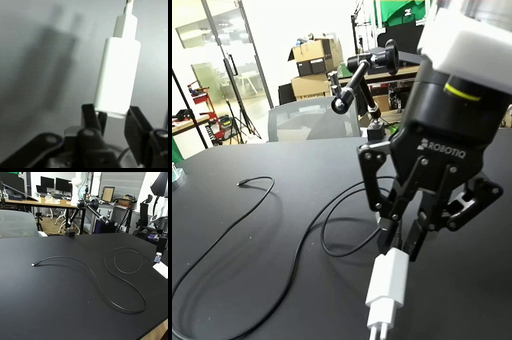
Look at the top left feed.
Relative to the camera, the plug at pixel (118, 75) sits at a depth of 17.2 centimetres.
The camera is separated from the point at (55, 42) by 22.3 centimetres.
As for the point at (107, 131) and the point at (119, 86), the farther away is the point at (107, 131).
Between the point at (104, 39) and the point at (155, 73), the more distant from the lens is the point at (155, 73).
Looking through the camera, the point at (7, 131) is about 21.2 centimetres away.
From where the picture was taken, the point at (83, 91) is about 24.4 centimetres away.
